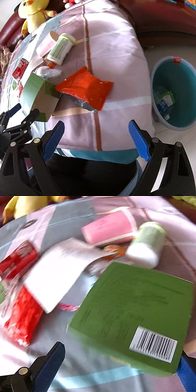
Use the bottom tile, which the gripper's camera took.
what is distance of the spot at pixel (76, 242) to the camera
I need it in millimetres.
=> Estimated at 241 mm.
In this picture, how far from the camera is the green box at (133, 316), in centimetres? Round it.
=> 10 cm, roughly.
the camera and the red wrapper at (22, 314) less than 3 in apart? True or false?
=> False
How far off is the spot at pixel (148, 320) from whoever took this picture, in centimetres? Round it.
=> Depth: 10 cm.
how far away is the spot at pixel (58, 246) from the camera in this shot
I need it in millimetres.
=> Close to 238 mm.
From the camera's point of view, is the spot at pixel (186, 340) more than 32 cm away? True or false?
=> False
